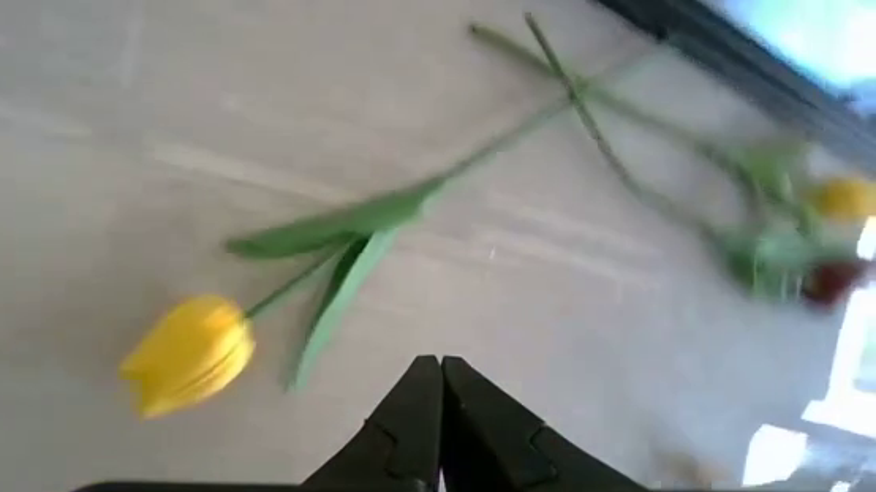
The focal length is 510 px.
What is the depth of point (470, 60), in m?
0.243
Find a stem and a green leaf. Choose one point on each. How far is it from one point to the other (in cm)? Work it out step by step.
Stem: at (280, 293), depth ≈ 21.6 cm
Green leaf: at (347, 223), depth ≈ 22.6 cm
Offset across the image ≈ 4.1 cm
Depth offset = 22.6 − 21.6 = 1.0 cm
Distance = √(offset across the image² + depth offset²) = √(4.1² + 1.0²) = 4.2 cm
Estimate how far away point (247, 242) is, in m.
0.210
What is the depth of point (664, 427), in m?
0.324
